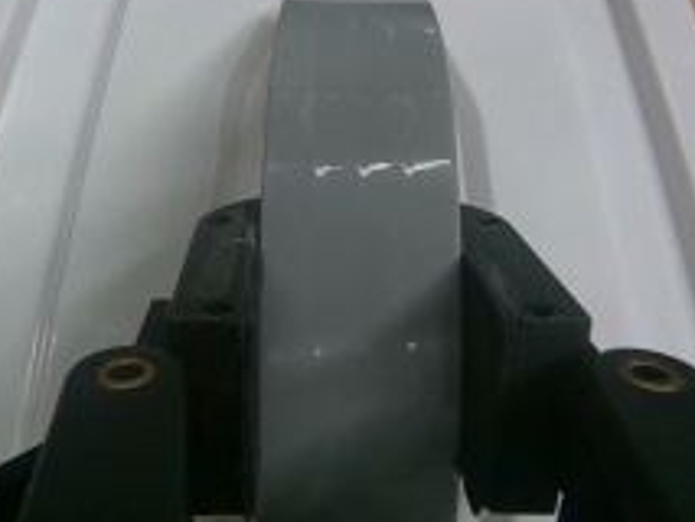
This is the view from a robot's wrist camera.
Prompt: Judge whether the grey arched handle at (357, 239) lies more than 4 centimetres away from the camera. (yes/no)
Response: Yes

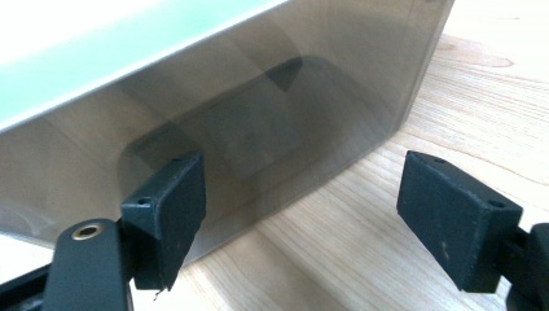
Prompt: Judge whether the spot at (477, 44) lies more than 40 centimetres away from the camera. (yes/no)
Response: No

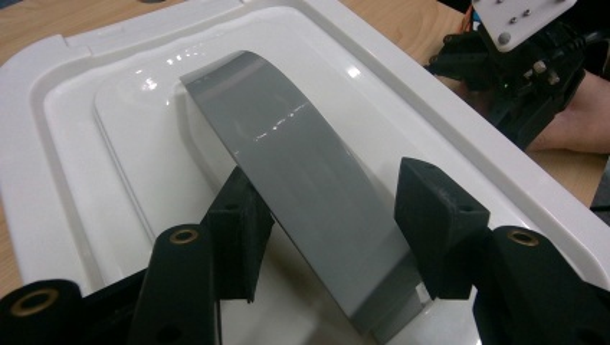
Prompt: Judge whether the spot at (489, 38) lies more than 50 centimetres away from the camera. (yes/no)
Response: No

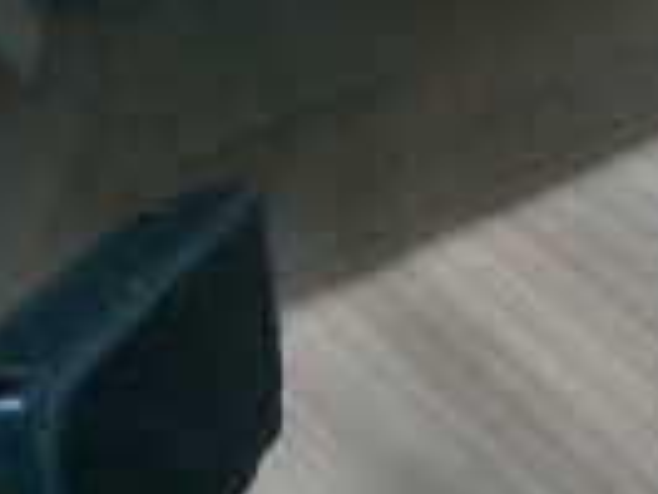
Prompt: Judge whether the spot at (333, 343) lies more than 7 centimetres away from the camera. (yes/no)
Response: Yes

